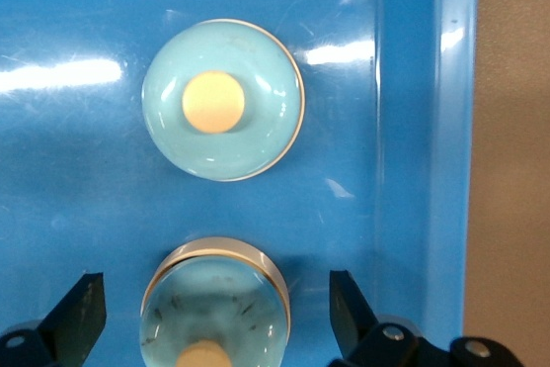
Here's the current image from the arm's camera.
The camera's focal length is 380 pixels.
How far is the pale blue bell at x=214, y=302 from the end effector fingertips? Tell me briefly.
2.5 centimetres in a straight line.

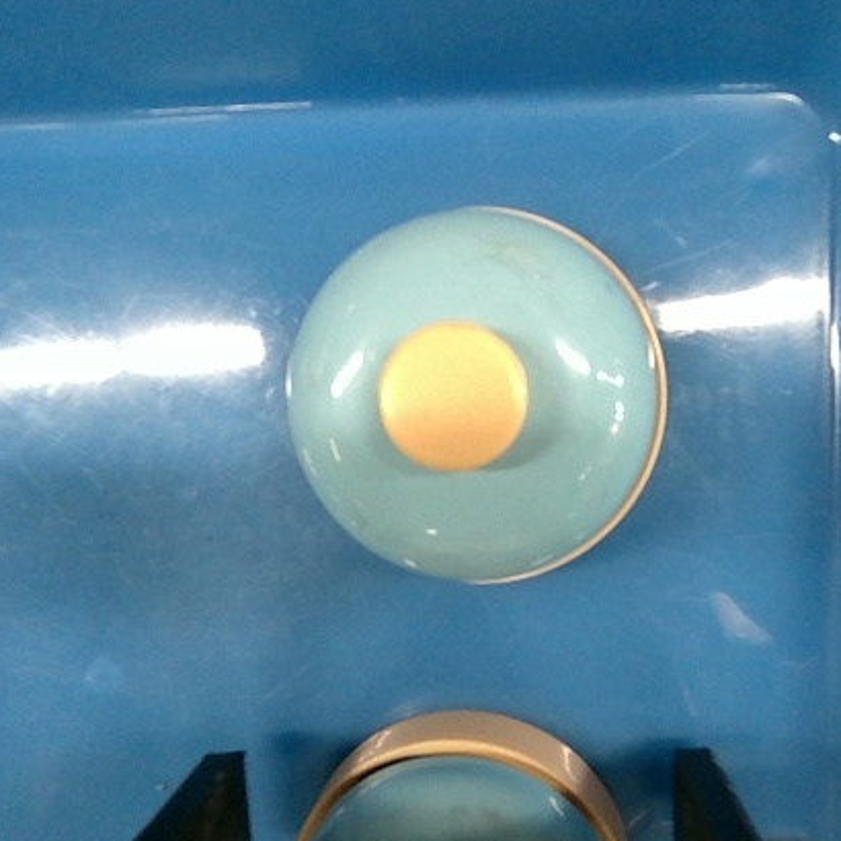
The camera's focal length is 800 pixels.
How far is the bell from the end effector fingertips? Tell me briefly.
9.3 centimetres in a straight line.

